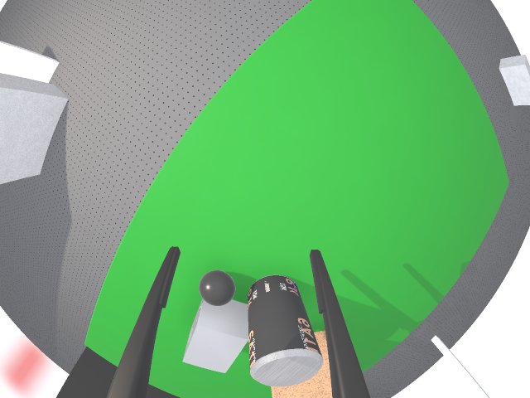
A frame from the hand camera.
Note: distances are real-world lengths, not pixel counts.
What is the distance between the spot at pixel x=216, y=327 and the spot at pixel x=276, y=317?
roughly 0.073m
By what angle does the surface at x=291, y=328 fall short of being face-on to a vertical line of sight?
roughly 90 degrees
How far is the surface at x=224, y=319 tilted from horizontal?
roughly 90 degrees
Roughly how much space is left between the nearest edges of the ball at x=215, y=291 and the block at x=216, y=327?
roughly 0.006m
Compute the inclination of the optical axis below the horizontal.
roughly 76 degrees
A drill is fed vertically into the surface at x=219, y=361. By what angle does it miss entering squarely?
roughly 0 degrees
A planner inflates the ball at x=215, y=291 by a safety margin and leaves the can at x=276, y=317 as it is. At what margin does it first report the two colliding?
roughly 0.019m
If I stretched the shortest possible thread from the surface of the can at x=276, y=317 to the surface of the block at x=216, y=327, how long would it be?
roughly 0.005m
